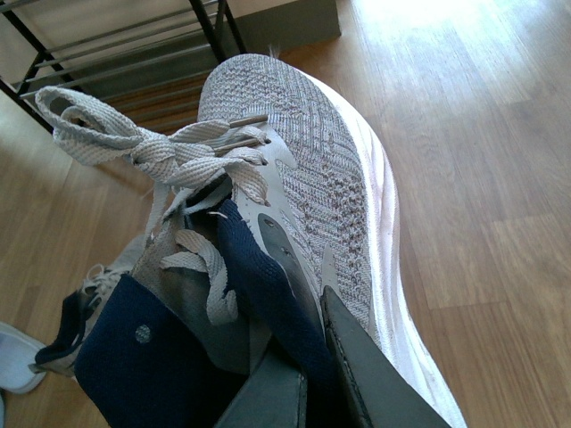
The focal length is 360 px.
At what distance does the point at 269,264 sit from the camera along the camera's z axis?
74 mm

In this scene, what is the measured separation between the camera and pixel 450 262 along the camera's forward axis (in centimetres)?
57.6

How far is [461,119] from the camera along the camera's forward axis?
718 millimetres

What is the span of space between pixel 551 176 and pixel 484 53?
0.366 metres

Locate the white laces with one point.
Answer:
[134,147]

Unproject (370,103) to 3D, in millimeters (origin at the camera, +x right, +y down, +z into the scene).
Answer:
(192, -259, 799)

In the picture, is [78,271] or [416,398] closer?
[416,398]

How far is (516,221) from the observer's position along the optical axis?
0.584 meters

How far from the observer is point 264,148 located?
0.137 meters

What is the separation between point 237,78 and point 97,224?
763 mm

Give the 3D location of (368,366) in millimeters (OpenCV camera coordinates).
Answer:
(16, 28, 67)

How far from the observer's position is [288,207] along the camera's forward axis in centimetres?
12.1

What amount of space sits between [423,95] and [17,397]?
102.8 cm

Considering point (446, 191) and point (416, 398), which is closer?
point (416, 398)

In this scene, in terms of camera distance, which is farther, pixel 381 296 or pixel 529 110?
pixel 529 110

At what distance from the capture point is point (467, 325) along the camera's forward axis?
1.716 ft

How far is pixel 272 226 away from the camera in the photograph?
0.326ft

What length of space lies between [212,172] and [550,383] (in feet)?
1.841
